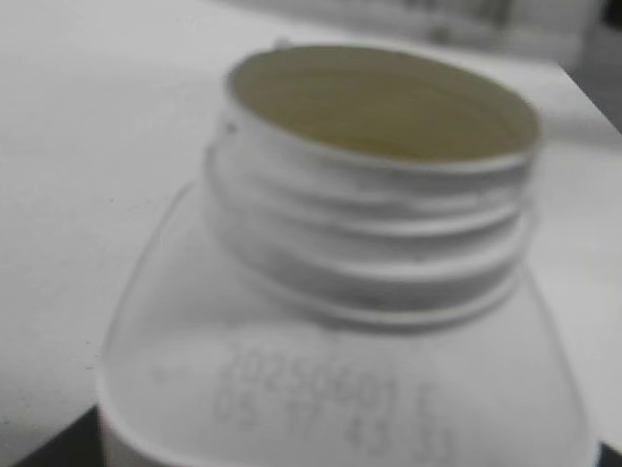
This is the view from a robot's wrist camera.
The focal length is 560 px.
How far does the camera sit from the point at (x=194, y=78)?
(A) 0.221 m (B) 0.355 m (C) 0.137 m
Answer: (B) 0.355 m
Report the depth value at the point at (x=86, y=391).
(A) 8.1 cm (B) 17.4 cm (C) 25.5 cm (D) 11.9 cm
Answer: (B) 17.4 cm
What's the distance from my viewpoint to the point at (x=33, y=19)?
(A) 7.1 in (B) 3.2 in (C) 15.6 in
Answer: (C) 15.6 in
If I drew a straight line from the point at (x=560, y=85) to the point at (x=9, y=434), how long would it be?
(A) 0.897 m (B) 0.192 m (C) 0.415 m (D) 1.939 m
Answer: (C) 0.415 m
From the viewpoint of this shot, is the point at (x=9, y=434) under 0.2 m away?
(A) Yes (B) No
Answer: (A) Yes
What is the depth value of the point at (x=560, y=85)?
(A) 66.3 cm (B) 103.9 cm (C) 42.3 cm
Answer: (C) 42.3 cm
